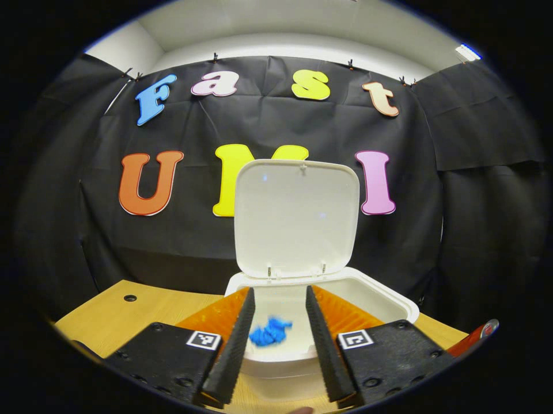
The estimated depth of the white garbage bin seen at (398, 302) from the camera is 14.6 cm.
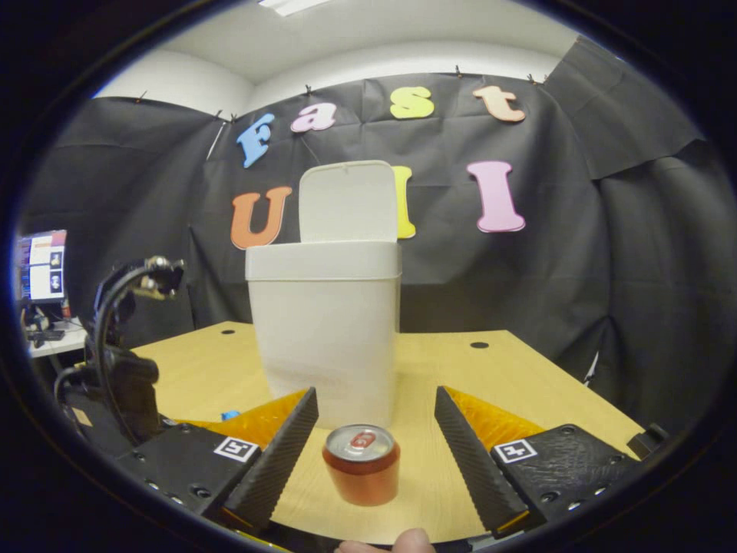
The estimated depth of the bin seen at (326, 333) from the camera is 27.7 cm.
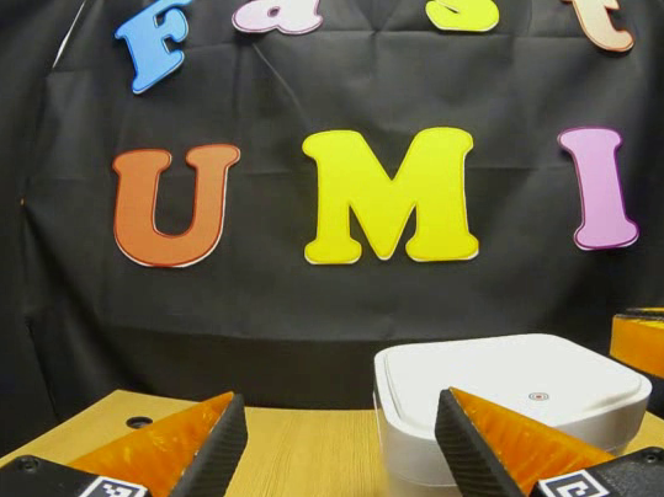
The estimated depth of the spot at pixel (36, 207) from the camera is 70.4 cm.
